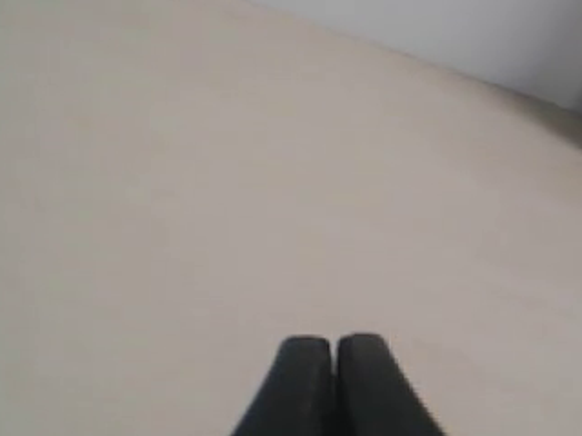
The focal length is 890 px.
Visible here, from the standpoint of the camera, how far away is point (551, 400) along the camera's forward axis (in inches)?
16.85

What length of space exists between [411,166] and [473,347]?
0.509 ft

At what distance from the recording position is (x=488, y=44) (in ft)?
2.271

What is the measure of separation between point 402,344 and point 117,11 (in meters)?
0.311

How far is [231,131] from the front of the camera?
522mm

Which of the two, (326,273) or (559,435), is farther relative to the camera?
(326,273)

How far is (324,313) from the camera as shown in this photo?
1.380ft

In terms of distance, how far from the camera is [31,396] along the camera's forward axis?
33.3cm

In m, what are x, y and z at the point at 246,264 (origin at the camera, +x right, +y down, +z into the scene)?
(-0.021, 0.022, 0.430)

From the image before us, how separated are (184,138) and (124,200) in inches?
2.89

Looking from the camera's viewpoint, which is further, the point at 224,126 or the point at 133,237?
the point at 224,126

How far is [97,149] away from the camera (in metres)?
0.464

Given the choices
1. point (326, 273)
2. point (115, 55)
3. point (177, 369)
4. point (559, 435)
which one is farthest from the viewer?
point (115, 55)

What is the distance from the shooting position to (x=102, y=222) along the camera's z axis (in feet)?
1.374

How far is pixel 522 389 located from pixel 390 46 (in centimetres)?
34.9

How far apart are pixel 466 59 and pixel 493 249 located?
237mm

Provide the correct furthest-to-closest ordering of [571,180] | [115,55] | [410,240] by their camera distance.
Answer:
[571,180], [115,55], [410,240]

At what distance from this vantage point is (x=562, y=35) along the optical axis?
26.95 inches

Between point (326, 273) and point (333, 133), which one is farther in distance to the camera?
point (333, 133)

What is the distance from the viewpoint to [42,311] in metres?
0.366

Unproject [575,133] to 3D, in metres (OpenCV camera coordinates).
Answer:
(0.222, -0.066, 0.691)

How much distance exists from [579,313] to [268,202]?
182 millimetres

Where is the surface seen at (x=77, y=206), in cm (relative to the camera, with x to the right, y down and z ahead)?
(-9.9, -0.6, 42.2)
